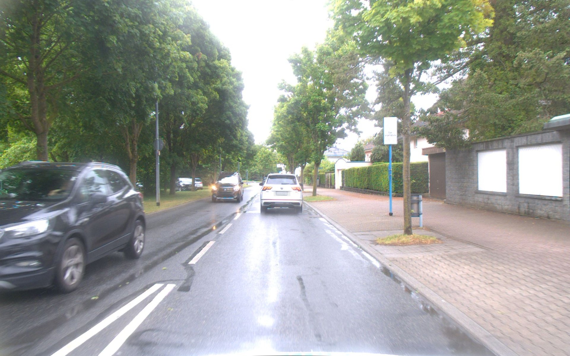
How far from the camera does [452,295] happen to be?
6042mm

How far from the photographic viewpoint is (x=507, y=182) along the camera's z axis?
15.8 meters

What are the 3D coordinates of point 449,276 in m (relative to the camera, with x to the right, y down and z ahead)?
(2.36, 1.44, 7.10)

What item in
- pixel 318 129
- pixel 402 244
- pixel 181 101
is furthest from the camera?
pixel 318 129

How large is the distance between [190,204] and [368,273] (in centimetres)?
1959

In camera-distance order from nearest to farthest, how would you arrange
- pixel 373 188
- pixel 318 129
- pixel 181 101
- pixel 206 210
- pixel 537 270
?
pixel 537 270 → pixel 206 210 → pixel 181 101 → pixel 318 129 → pixel 373 188

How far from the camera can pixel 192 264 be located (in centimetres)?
806

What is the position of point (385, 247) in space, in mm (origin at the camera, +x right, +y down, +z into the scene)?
(2034, 1466, 10200)

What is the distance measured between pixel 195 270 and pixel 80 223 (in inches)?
78.9

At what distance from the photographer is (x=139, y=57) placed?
51.0ft

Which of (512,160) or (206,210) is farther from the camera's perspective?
(206,210)

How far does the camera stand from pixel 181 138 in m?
40.7

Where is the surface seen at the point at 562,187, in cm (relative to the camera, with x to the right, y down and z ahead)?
(732, 32, 1285)

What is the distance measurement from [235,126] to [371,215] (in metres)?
21.5

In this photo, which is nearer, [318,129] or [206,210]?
[206,210]

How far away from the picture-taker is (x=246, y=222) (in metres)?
15.6

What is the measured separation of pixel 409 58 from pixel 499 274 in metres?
5.35

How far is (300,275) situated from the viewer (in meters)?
7.55

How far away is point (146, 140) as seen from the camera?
30.2 meters

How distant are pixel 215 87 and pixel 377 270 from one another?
2712 cm

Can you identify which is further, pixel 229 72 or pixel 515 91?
pixel 229 72

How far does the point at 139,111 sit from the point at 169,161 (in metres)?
10.7

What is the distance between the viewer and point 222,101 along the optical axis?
3399cm
